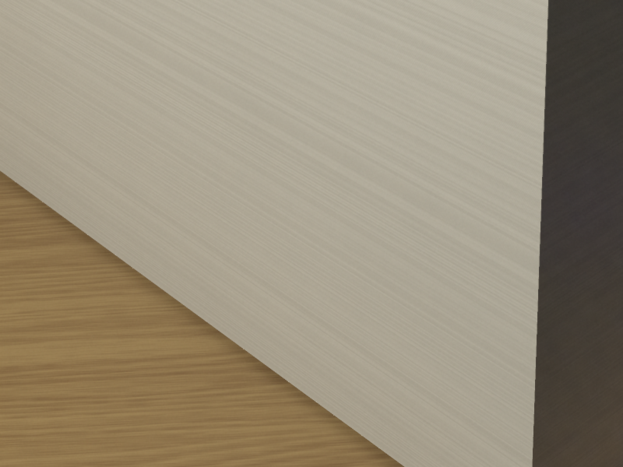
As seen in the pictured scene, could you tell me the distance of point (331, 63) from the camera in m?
0.347

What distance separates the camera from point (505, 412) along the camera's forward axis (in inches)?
13.94

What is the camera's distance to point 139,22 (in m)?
0.411

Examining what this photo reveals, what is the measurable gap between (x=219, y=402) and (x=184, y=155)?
74mm

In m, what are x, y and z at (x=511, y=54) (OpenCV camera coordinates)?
(0.040, -0.036, 0.297)

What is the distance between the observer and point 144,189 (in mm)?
454

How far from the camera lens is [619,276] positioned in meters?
0.345

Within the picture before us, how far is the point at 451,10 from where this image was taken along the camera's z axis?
30.6 centimetres

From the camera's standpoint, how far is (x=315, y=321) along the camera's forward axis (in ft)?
1.333

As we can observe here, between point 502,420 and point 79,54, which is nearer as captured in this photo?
point 502,420

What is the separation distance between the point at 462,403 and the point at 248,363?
98mm

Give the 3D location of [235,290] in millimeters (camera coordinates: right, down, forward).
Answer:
(-23, 17, 436)

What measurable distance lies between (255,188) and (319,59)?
0.198 ft

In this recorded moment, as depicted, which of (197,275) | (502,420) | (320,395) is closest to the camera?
(502,420)

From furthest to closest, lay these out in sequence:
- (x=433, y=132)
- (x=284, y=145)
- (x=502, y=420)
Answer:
(x=284, y=145) → (x=502, y=420) → (x=433, y=132)

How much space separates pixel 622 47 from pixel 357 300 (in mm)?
110

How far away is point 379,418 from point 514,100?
129 millimetres

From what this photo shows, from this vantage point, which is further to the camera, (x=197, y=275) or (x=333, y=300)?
(x=197, y=275)

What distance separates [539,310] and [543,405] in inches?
1.20

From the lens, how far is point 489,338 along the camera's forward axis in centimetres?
34.6

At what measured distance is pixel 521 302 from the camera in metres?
0.330

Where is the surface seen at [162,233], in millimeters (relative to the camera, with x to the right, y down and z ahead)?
(-46, 0, 457)

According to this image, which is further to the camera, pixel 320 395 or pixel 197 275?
pixel 197 275
